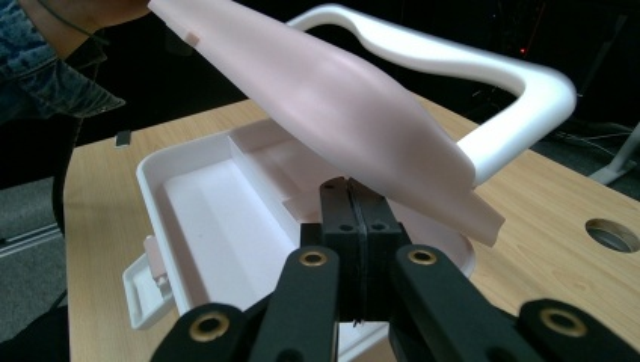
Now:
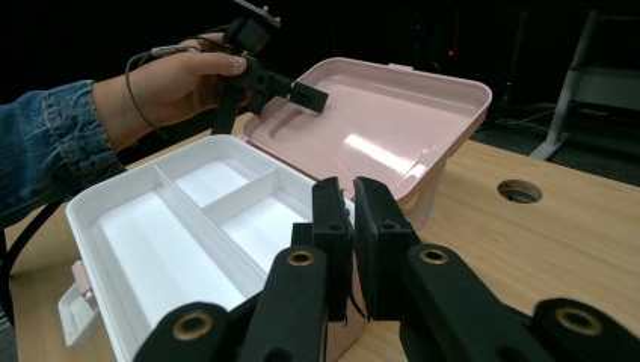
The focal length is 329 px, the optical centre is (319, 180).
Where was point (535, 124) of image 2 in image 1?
[598, 145]
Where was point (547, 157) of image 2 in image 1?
[606, 183]
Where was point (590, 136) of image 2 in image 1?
out of view
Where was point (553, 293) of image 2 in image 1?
out of view
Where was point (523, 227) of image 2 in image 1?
[615, 279]
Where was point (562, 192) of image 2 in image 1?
out of view
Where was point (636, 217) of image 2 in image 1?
out of view
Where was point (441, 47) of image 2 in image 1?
[514, 42]
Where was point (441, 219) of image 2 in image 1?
[517, 248]
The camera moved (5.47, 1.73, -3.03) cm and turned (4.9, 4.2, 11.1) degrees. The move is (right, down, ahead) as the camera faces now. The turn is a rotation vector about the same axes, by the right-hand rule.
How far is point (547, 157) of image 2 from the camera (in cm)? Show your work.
Same point in image 1: (606, 183)
Lens distortion: small
With the camera's turn undone = (606, 183) rotated by (-4.9, -4.2, -11.1) degrees = (564, 160)
Disparity in x = 564 - 547 = 17 px
Pixels from centre = 564 - 319 = 245 px
Depth = (focal length * move right - pixels from centre * move ahead) / disparity = (329 * 5.47 - 245 * (-3.03)) / 17 = (1799.63 - (-742.35)) / 17 = 2541.98 / 17 = 149.5 cm
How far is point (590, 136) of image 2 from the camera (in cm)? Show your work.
Same point in image 1: out of view, so can't triangulate
Depth ≈ 160.9 cm
